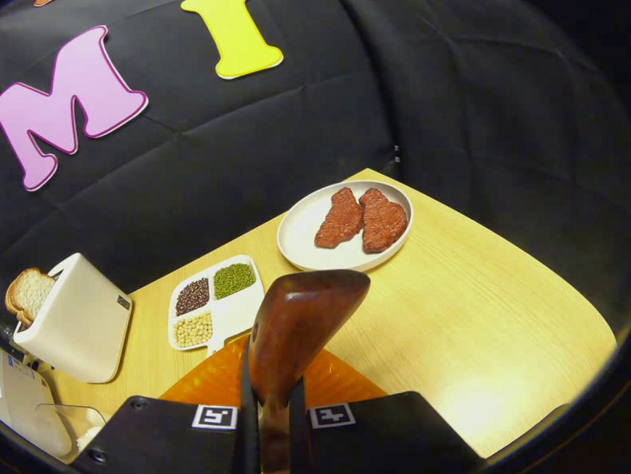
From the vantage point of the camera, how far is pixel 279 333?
70 mm

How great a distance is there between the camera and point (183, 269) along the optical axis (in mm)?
431

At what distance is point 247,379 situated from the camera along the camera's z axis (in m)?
0.09

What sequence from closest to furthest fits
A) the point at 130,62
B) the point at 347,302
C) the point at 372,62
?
the point at 347,302, the point at 130,62, the point at 372,62

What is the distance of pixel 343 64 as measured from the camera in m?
0.53

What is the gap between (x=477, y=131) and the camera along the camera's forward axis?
1.651 feet

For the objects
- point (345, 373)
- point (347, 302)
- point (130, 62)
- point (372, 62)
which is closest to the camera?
point (347, 302)

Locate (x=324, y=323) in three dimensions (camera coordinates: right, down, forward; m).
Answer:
(0.003, 0.028, 0.070)

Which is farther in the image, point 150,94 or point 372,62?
point 372,62

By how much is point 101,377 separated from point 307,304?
406mm

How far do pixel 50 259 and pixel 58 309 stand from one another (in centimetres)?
32.6

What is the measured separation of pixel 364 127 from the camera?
2.114ft

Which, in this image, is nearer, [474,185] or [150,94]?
[150,94]

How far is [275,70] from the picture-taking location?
1.513ft

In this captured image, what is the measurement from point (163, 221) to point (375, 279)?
46.0cm

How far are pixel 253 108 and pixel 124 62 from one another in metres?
0.32

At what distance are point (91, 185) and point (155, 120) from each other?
0.21 meters

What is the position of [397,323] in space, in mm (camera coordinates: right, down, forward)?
(86, 99, 240)

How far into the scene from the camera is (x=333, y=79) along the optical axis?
1.755ft

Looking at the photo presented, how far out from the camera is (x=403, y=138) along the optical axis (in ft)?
2.22

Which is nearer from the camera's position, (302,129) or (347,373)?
(347,373)

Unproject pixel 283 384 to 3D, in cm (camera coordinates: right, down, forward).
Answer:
(-0.9, 6.3, 8.1)

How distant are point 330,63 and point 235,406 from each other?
71.5cm
